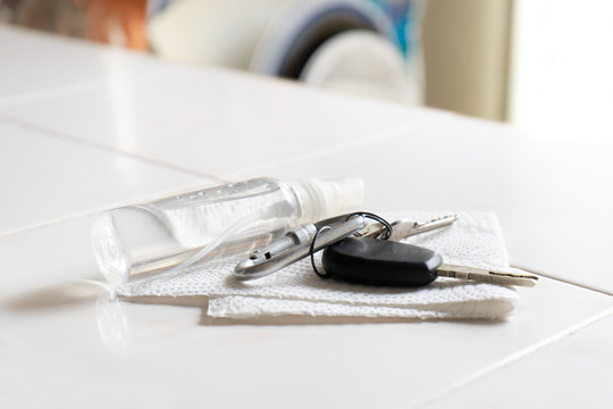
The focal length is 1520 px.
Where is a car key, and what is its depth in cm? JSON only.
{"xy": [401, 265], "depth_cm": 49.7}
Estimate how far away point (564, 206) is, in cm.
61.0
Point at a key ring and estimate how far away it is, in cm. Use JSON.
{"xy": [352, 215], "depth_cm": 52.7}
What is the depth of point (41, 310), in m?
0.509
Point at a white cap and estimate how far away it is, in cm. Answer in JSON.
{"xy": [328, 197], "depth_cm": 55.2}
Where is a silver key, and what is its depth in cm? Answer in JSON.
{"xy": [406, 227], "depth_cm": 54.3}
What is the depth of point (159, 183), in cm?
65.5
